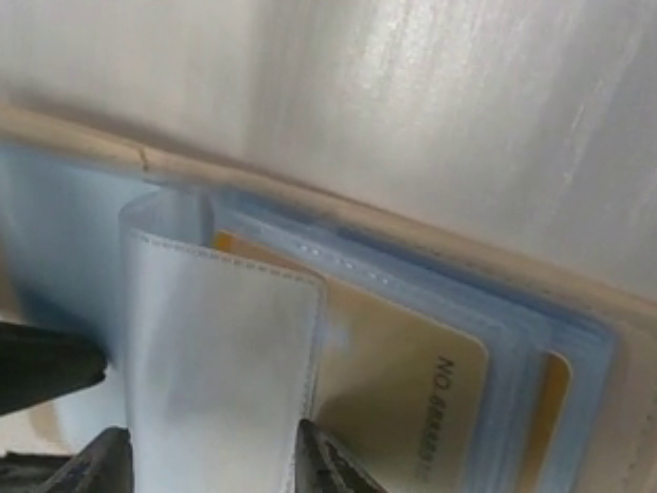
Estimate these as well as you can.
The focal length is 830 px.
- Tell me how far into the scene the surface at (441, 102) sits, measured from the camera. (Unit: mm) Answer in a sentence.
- The depth of the surface at (441, 102) is 126 mm.
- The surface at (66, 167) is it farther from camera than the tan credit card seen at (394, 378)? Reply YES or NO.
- YES
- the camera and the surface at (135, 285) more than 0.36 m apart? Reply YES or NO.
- NO
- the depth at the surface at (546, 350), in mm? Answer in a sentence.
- In this image, the depth of the surface at (546, 350) is roughly 126 mm.
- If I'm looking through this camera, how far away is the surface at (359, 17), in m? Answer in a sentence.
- From the lens, the surface at (359, 17) is about 0.129 m away.
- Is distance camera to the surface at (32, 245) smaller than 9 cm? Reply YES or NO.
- NO
